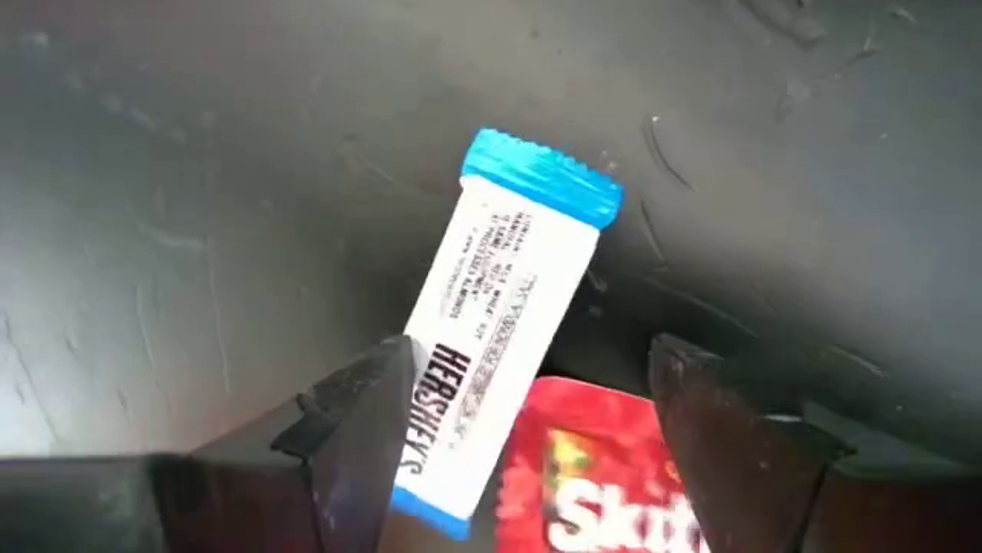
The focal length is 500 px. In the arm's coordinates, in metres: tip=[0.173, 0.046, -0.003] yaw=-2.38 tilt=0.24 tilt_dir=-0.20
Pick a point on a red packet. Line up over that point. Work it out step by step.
Red packet: at (591, 470)
Spot straight below the gripper: (537, 358)
Offset right in the image ≈ 0.013 m
Offset up in the image ≈ -0.026 m
Image right, in the arm's axes = (cos(yaw), sin(yaw)) = (cos(-2.38), sin(-2.38)) = (-0.724, -0.690)
Image up, in the arm's axes = (-sin(yaw), cos(yaw)) = (0.690, -0.724)
Move = offset right · image right + offset up · image up = 0.013 · (-0.724, -0.690) + (-0.026) · (0.690, -0.724) = (-0.027, 0.010) m
Goal = tip + move = (0.173, 0.046) + (-0.027, 0.010) = (0.146, 0.056) m
Distance to move = √((-0.027)² + 0.010²) = 0.029 m
Lined up before moving (within 0.02 m)? 0.029 ≥ 0.02, so no
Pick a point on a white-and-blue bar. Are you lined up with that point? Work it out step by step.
White-and-blue bar: at (499, 314)
Spot straight below the gripper: (537, 358)
Offset right in the image ≈ -0.008 m
Offset up in the image ≈ 0.010 m
Image right, in the arm's axes = (cos(yaw), sin(yaw)) = (cos(-2.38), sin(-2.38)) = (-0.724, -0.690)
Image up, in the arm's axes = (-sin(yaw), cos(yaw)) = (0.690, -0.724)
Move = offset right · image right + offset up · image up = -0.008 · (-0.724, -0.690) + 0.010 · (0.690, -0.724) = (0.013, -0.002) m
Goal = tip + move = (0.173, 0.046) + (0.013, -0.002) = (0.186, 0.044) m
Distance to move = √(0.013² + (-0.002)²) = 0.013 m
Lined up (within 0.02 m)? 0.013 < 0.02, so yes
